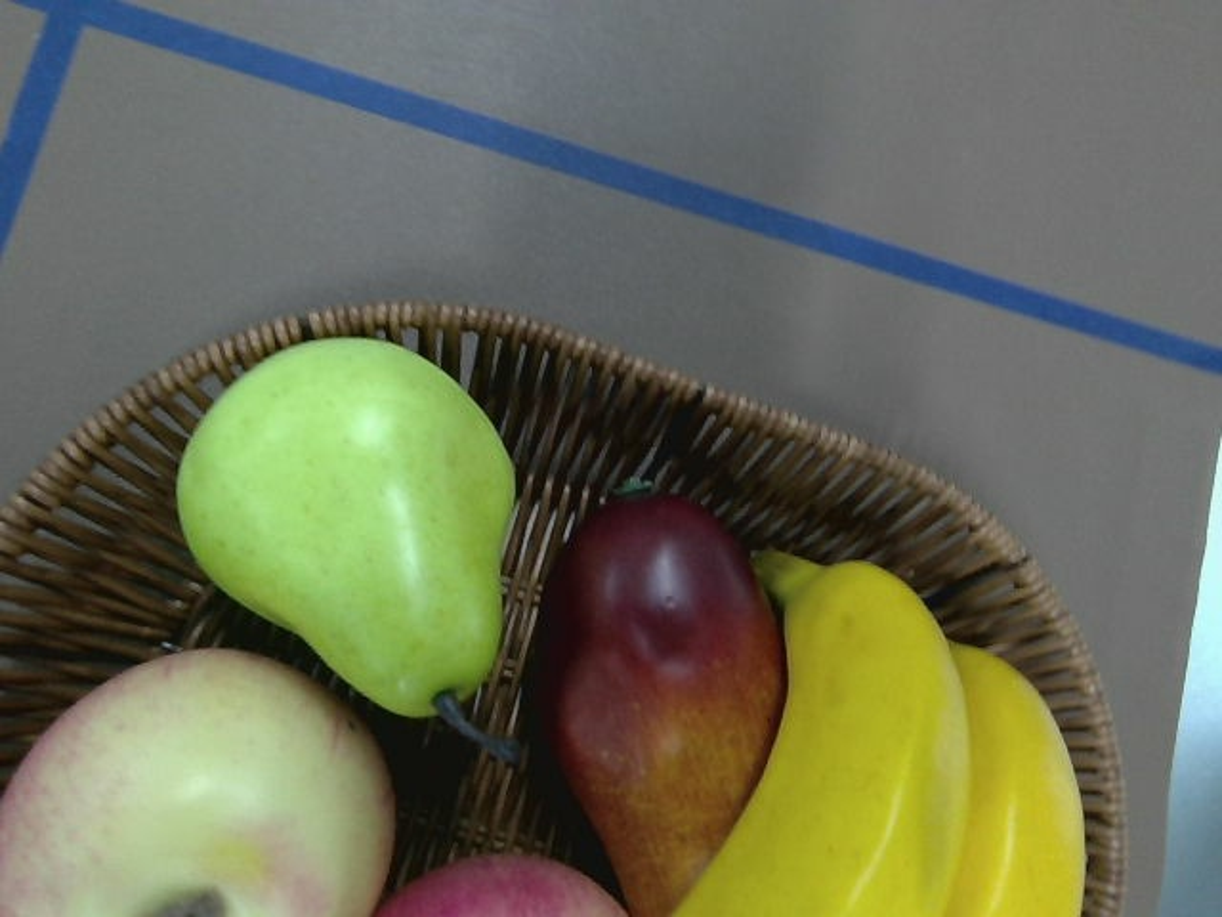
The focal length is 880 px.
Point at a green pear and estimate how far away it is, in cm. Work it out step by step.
Pixel: (344, 516)
Edges: (312, 649), (486, 416)
Size in pixels = sqrt((486 - 312)^2 + (649 - 416)^2) = 291 px
Physical size ≈ 6.6 cm
Depth = focal length * physical size / size in pixels = 880 * 6.6 / 291 = 20.0 cm
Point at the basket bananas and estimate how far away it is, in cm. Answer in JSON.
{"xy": [871, 765], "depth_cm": 17.7}
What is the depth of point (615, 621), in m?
0.201
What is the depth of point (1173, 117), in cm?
32.5
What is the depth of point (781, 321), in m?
0.290
